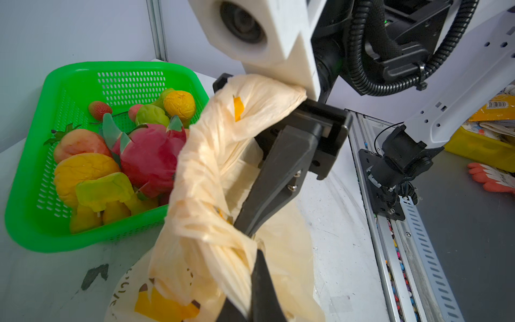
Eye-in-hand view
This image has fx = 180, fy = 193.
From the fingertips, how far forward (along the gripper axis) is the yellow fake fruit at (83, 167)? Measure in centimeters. 12.4
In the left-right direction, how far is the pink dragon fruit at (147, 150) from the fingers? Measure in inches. left: 5.3
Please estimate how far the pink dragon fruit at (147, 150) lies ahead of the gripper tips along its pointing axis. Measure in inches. 6.1
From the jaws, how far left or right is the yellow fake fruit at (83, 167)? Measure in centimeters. left: 19.4
